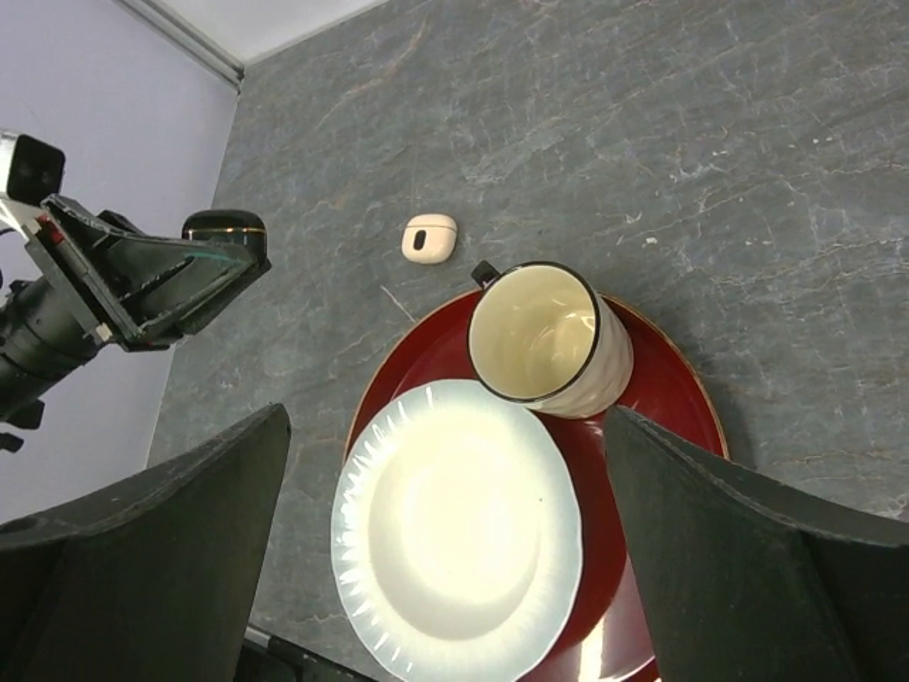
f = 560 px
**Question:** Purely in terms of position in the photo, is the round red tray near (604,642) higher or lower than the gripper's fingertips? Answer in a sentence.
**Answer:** The round red tray near (604,642) is lower in the photo.

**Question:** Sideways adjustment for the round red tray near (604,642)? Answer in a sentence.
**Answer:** The lateral move that lines the hand up with the round red tray is 96 mm to the right.

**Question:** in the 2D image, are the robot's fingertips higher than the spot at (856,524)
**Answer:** Yes.

